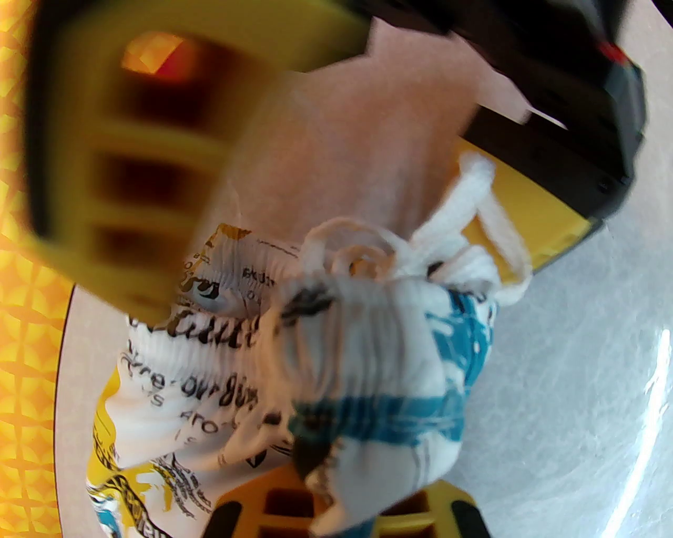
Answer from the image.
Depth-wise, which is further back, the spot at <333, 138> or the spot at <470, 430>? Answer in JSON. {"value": "spot at <333, 138>"}
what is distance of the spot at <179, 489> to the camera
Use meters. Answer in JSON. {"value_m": 0.099}
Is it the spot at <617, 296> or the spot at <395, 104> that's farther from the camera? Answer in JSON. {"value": "spot at <395, 104>"}
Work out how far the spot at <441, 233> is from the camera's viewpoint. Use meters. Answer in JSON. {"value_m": 0.099}
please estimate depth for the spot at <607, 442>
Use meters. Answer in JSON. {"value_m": 0.096}
